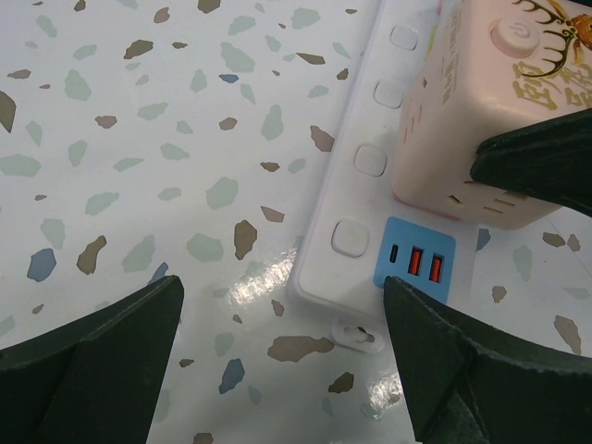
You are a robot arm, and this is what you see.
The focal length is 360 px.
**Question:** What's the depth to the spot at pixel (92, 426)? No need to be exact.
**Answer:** 8 cm.

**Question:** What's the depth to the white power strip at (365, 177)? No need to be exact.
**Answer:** 17 cm.

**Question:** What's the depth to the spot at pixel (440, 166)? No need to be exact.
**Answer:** 11 cm.

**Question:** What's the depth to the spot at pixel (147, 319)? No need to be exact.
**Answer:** 11 cm.

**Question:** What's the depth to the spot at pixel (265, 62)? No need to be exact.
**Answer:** 22 cm.

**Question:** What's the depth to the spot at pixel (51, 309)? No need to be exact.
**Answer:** 16 cm.

